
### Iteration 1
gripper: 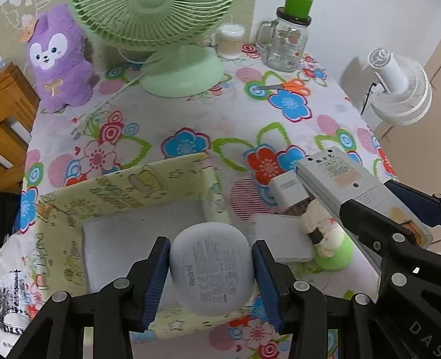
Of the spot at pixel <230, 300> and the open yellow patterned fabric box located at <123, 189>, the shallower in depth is the spot at pixel <230, 300>.

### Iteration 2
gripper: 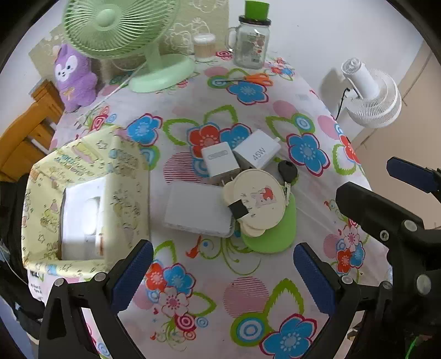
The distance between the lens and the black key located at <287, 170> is 9.1in.
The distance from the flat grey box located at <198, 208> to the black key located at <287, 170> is 5.4in.
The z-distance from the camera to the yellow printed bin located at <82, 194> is 8.4in.
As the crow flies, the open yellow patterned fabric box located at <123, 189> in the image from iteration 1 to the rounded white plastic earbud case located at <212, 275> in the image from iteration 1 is 5.7in.
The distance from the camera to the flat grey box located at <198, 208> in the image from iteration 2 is 7.4in.
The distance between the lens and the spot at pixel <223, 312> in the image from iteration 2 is 6.8in.
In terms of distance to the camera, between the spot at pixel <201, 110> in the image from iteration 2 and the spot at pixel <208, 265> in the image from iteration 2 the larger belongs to the spot at pixel <201, 110> in the image from iteration 2.
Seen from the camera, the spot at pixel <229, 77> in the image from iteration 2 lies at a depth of 12.5in.
